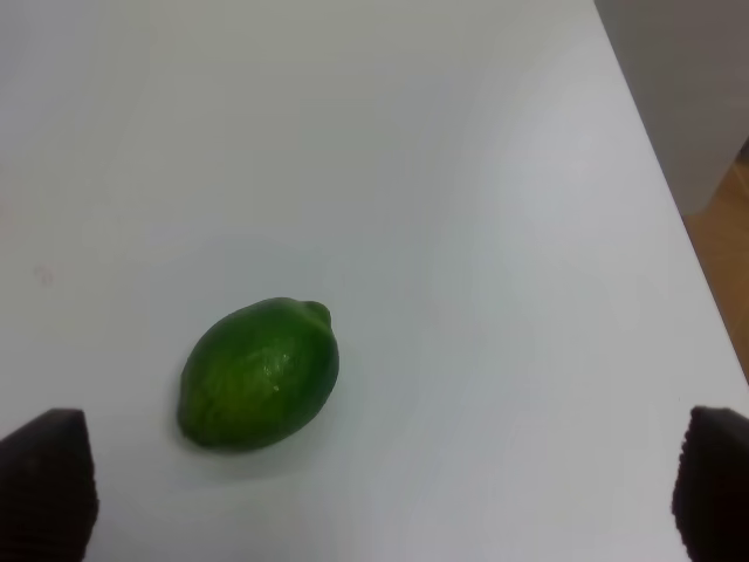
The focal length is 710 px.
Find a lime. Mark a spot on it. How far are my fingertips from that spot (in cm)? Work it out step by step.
Where the fingertips would meet: pixel (391, 459), depth ≈ 12.0 cm
Lime: pixel (260, 372), depth ≈ 33.5 cm
Forward = object depth - fingertip depth = 33.5 - 12.0 = 21.5 cm
Right of the fingertips ≈ -5.7 cm
Down from the fingertips ≈ 1.3 cm
Straight-line distance = √(forward² + right² + down²) = √(21.5² + (-5.7)² + 1.3²) = 22.3 cm
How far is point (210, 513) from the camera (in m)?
0.360
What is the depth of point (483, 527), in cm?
35.8
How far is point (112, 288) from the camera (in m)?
0.432
